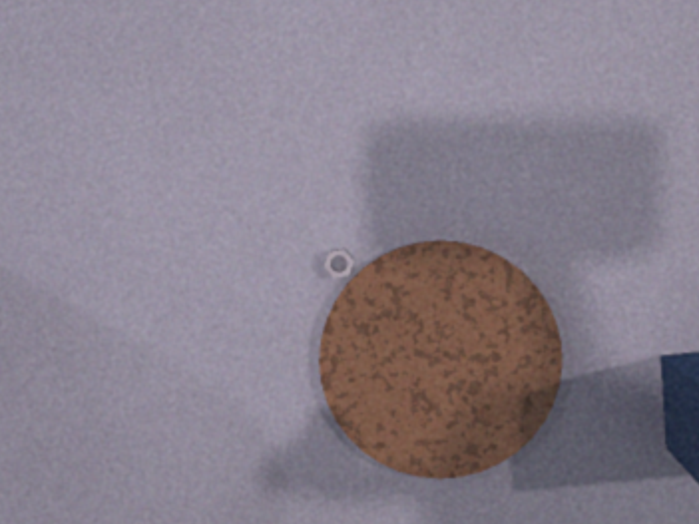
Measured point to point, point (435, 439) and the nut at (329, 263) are 77mm apart.
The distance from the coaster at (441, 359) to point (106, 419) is 130mm.
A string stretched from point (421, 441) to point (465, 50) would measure 143mm.
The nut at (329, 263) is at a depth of 312mm.
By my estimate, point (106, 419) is 329mm from the camera.
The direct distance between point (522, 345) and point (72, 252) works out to 170mm.
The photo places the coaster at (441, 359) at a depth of 314mm.
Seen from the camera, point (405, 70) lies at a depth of 307mm.
